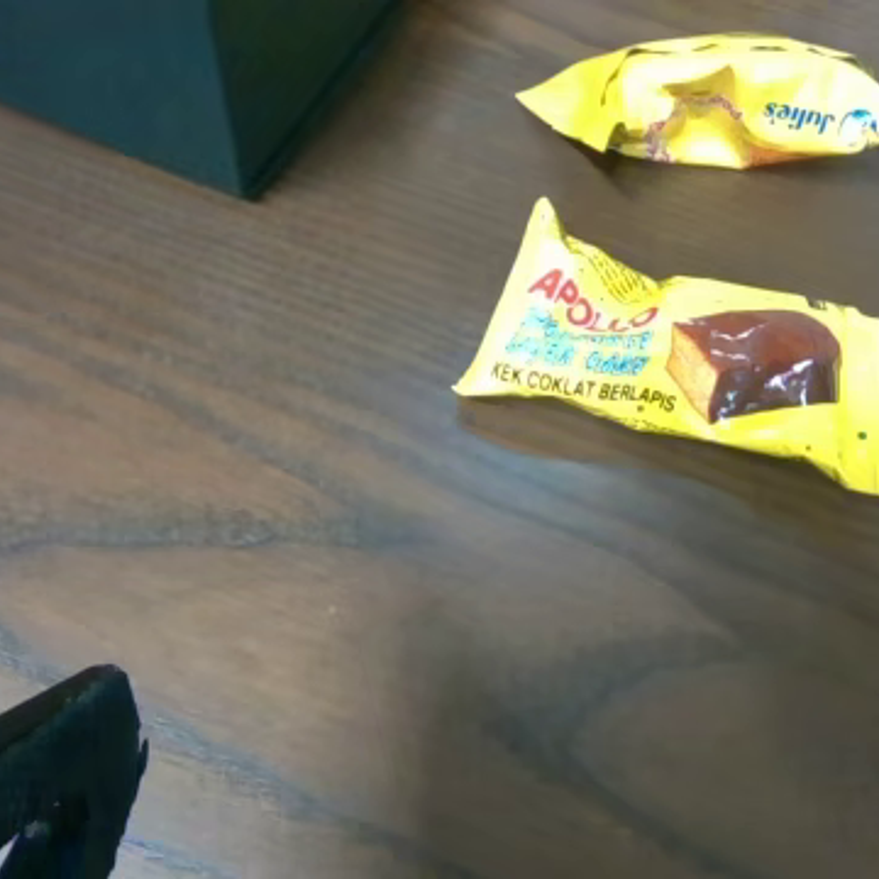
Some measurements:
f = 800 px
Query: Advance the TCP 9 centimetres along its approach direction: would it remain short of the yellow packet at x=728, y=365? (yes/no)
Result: yes
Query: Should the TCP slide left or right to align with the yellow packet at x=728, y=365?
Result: Should be right.
